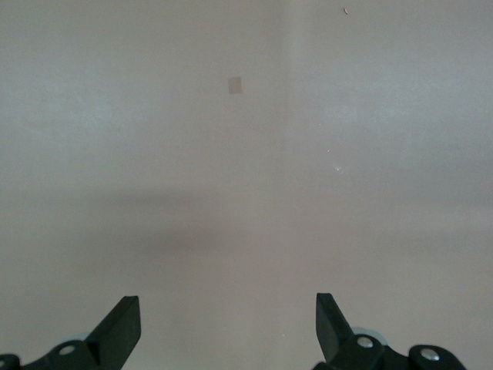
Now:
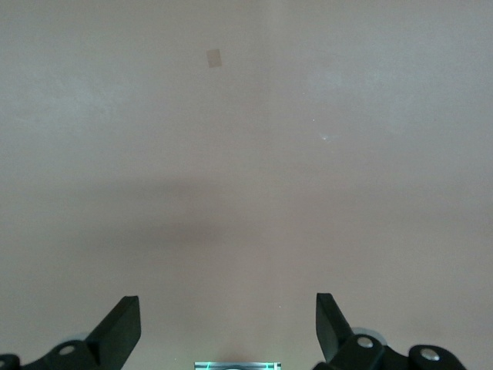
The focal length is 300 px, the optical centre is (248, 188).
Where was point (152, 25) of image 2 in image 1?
[177, 50]
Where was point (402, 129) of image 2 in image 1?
[413, 165]
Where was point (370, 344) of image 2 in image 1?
on the gripper
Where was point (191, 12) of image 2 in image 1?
[215, 41]
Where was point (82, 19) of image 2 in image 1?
[109, 40]
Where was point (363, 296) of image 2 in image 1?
[368, 328]
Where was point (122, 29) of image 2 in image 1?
[146, 52]
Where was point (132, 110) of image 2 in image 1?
[149, 130]
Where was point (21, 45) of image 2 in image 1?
[46, 61]
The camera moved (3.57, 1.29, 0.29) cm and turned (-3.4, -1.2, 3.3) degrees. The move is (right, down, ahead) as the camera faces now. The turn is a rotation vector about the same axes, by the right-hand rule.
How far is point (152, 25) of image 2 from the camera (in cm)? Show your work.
Match in image 1: (177, 50)
Lens distortion: small
Without the rotation = (177, 50) rotated by (3.4, 1.2, -3.3) degrees = (173, 33)
Disparity in x = 173 − 152 = 21 px
Pixels from centre = 173 − 248 = -75 px
Depth = (focal length × move right − pixels from centre × move ahead) / disparity = (300 × 3.57 − (-75) × 0.29) / 21 = (1071 − (-21.75)) / 21 = 1092.75 / 21 = 52.0 cm
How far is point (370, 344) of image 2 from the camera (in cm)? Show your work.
Match in image 1: it moves with the camera, so can't triangulate
Depth by eye ≈ 10.1 cm
